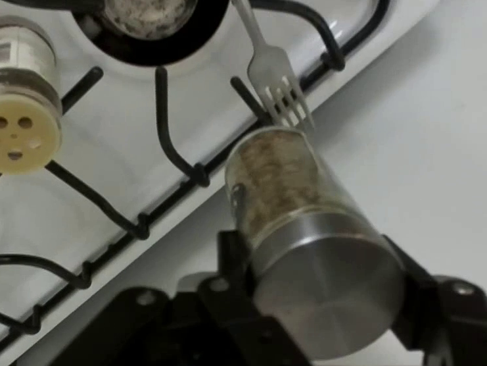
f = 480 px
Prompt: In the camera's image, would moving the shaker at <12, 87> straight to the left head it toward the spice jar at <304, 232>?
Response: no

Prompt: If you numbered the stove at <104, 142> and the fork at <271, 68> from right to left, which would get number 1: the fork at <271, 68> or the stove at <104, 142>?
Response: the fork

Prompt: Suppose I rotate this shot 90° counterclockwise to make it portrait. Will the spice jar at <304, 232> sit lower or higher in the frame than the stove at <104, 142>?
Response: higher

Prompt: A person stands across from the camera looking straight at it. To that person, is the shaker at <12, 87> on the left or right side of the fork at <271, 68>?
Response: right

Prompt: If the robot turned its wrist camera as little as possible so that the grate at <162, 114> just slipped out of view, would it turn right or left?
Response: right

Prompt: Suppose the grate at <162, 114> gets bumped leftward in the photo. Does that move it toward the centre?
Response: no

